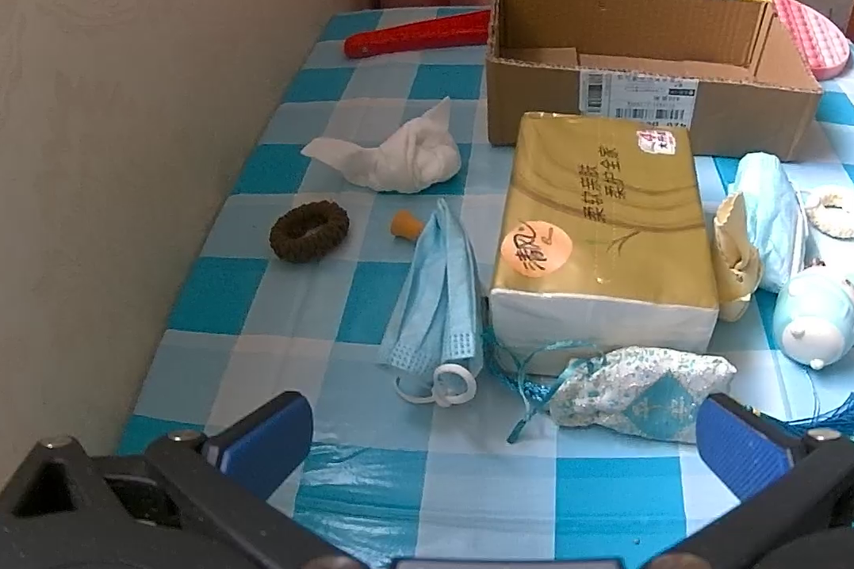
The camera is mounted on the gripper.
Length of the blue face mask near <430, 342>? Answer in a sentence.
My estimate is 8.7 centimeters.
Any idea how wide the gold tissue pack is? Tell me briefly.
Close to 9.1 centimeters.
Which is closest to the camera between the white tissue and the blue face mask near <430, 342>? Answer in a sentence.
The nearer one is the blue face mask.
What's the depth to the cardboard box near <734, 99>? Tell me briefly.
34.7 centimeters from the camera.
